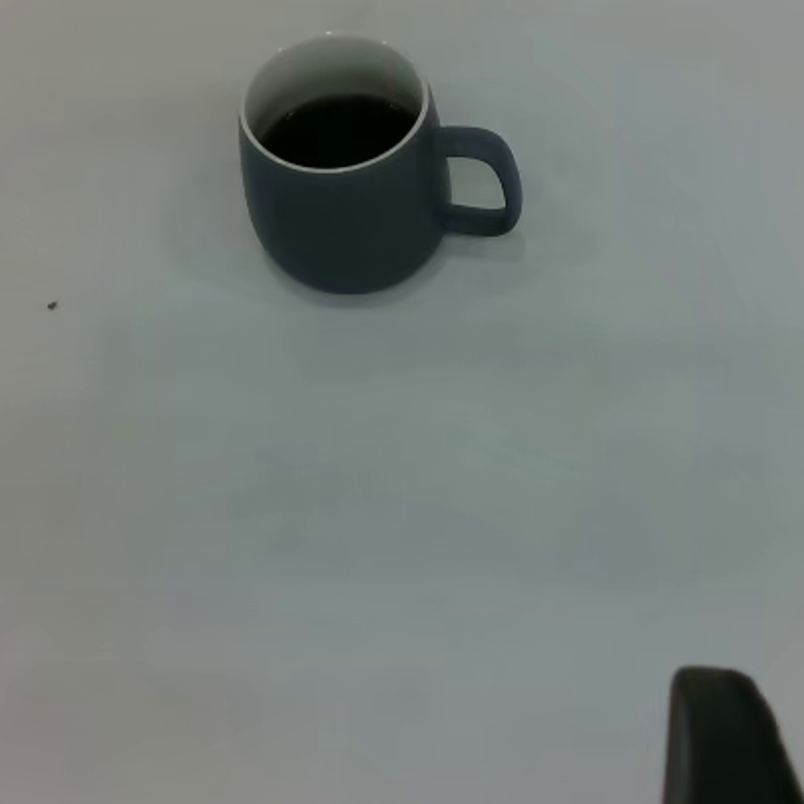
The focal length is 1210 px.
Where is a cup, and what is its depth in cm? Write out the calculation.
Location: (337, 203)
Endpoints: (312, 40), (419, 267)
Span in the image = √((419 − 312)² + (267 − 40)²) = 251 px
Real span ≈ 10.6 cm
Distance = focal length × real span ÷ span in the image = 1210 × 10.6 ÷ 251 = 51.1 cm
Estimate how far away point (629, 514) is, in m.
0.46
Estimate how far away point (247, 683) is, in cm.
43.0
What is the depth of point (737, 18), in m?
0.58
